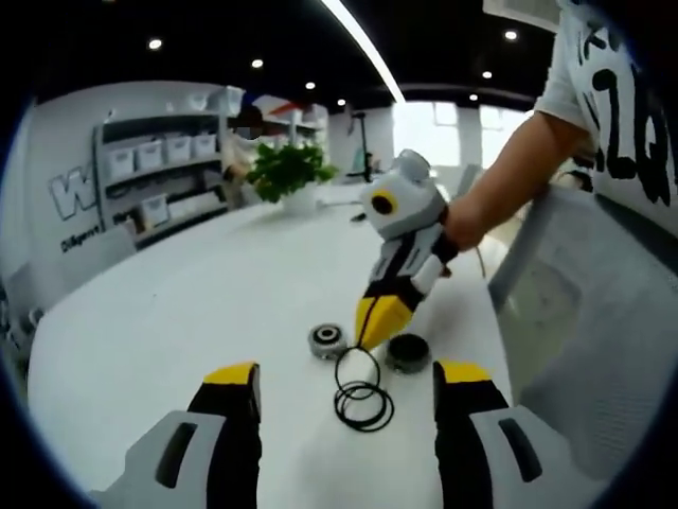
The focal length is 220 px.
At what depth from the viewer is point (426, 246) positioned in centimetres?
19.6

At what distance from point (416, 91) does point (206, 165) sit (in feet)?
15.28

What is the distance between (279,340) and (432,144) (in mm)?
5291

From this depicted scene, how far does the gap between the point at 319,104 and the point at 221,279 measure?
5.10m

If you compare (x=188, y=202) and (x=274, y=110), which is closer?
(x=188, y=202)

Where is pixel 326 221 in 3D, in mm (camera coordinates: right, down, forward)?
(-58, -131, 740)

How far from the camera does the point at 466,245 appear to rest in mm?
249

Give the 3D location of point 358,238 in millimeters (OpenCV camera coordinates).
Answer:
(35, -55, 555)

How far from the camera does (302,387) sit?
185 mm

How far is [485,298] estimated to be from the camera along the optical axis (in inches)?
11.04

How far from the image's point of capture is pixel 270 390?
18.1 cm

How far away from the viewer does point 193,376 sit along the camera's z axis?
185mm

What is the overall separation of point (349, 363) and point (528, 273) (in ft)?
0.91

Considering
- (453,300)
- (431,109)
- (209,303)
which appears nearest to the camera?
(453,300)

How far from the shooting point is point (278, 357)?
22.2 centimetres

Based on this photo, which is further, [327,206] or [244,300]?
[327,206]

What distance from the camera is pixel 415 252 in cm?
20.2
